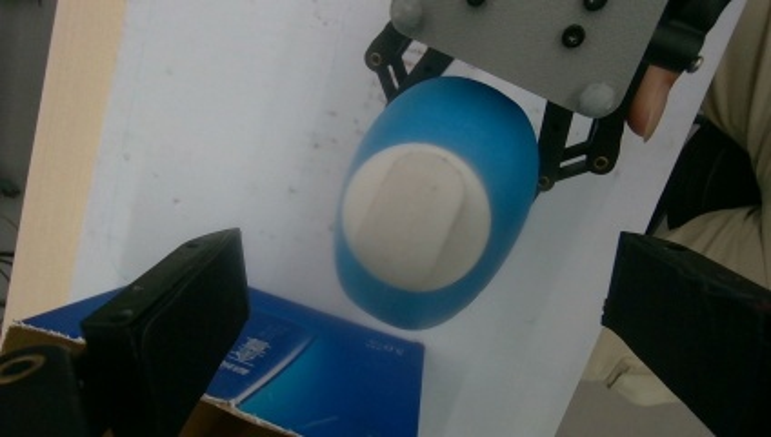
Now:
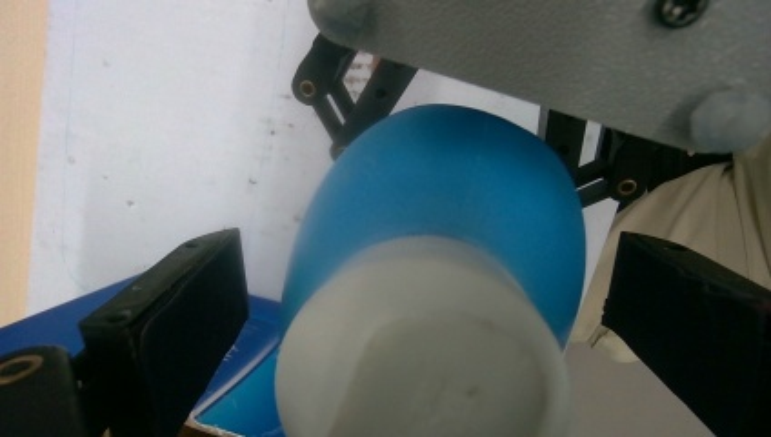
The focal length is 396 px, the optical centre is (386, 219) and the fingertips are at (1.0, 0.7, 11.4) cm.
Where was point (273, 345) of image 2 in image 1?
[304, 344]
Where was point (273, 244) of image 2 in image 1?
[307, 250]
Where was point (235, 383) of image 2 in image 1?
[270, 377]
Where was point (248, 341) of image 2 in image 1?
[279, 340]
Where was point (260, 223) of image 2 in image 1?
[296, 229]
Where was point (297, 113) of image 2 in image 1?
[341, 129]
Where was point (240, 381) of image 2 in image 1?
[275, 376]
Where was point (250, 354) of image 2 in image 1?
[282, 351]
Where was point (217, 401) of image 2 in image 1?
[254, 392]
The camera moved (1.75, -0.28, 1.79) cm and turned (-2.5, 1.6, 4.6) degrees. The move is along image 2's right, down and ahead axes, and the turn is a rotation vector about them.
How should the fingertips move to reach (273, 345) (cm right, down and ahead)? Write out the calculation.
Same point in image 1: (304, 344)
Lens distortion: small
Corrected for the turn = (304, 344) rotated by (2.5, -1.6, -4.6) degrees = (303, 332)
Parallax in x = 303 - 273 = 30 px
Pixels from centre = 303 - 386 = -83 px
Depth = (focal length * move right - pixels from centre * move ahead) / parallax = (396 * 1.75 - (-83) * 1.79) / 30 = (693 - (-148.57)) / 30 = 841.57 / 30 = 28.1 cm
Right of the camera = (x - centre x) * depth / focal length = (273 - 386) * 28.1 / 396 = -8.0 cm
Down from the camera = (y - centre y) * depth / focal length = (345 - 219) * 28.1 / 396 = 8.9 cm
From the fingertips = (right, down, depth) - fingertips = (-8.0, 8.9, 28.1) - (1.0, 0.7, 11.4) = (-9.0, 8.2, 16.7) cm
Between the fingers? no
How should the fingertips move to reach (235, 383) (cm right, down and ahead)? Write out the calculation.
Same point in image 1: (270, 377)
Lens distortion: small
Corrected for the turn = (270, 377) rotated by (2.5, -1.6, -4.6) degrees = (272, 368)
Parallax in x = 272 - 235 = 37 px
Pixels from centre = 272 - 386 = -114 px
Depth = (focal length * move right - pixels from centre * move ahead) / parallax = (396 * 1.75 - (-114) * 1.79) / 37 = (693 - (-204.06)) / 37 = 897.06 / 37 = 24.2 cm
Right of the camera = (x - centre x) * depth / focal length = (235 - 386) * 24.2 / 396 = -9.2 cm
Down from the camera = (y - centre y) * depth / focal length = (383 - 219) * 24.2 / 396 = 10.0 cm
From the fingertips = (right, down, depth) - fingertips = (-9.2, 10.0, 24.2) - (1.0, 0.7, 11.4) = (-10.2, 9.3, 12.8) cm
Between the fingers? no
